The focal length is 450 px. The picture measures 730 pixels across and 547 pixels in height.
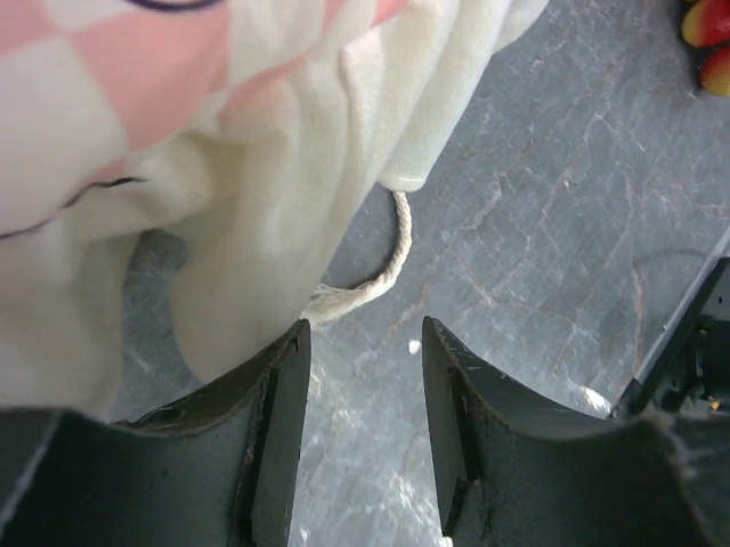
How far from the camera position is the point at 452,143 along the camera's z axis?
244 millimetres

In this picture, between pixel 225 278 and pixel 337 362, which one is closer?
pixel 225 278

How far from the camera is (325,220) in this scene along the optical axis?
0.424ft

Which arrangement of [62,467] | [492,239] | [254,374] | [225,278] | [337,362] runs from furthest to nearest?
[492,239]
[337,362]
[225,278]
[254,374]
[62,467]

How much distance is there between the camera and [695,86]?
0.388 m

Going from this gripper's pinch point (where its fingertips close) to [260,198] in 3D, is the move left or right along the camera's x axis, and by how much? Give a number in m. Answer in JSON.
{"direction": "left", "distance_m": 0.027}

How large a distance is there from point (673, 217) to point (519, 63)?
198 millimetres

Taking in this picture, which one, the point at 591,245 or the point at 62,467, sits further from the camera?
the point at 591,245

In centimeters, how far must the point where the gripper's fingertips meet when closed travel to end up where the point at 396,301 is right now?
7.6

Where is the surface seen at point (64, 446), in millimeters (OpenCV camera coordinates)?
(-25, 14, 35)

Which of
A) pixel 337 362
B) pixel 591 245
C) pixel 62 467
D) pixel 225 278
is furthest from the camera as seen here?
pixel 591 245

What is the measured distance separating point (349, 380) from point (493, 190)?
13.7cm

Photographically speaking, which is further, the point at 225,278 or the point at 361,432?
the point at 361,432

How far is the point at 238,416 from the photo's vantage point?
7.3cm

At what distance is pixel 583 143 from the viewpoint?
0.304 metres

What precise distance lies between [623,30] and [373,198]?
266 mm

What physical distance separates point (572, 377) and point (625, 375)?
62 millimetres

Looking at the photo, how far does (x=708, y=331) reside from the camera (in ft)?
1.149

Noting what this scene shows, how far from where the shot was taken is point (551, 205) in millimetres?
285

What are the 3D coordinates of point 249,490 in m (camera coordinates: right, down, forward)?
(-0.021, 0.037, 0.075)

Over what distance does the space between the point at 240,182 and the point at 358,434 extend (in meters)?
0.138

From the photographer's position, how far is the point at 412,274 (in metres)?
0.228

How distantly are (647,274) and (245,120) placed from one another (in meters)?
0.337

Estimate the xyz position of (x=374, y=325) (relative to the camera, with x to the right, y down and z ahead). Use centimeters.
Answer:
(0.1, 2.5, 21.6)

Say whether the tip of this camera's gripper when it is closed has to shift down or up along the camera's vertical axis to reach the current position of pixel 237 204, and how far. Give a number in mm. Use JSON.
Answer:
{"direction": "up", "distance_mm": 38}

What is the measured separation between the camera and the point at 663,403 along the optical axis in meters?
0.328

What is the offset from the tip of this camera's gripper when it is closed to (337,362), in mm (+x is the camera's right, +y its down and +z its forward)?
(-14, 21, 56)
